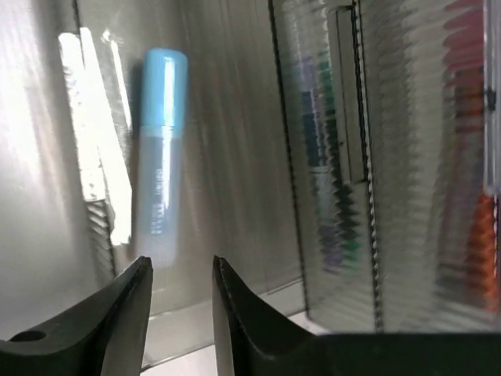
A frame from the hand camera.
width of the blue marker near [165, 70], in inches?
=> 0.9 inches
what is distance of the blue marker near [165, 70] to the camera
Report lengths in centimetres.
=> 20.0 centimetres
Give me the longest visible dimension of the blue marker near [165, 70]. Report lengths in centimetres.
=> 12.2 centimetres
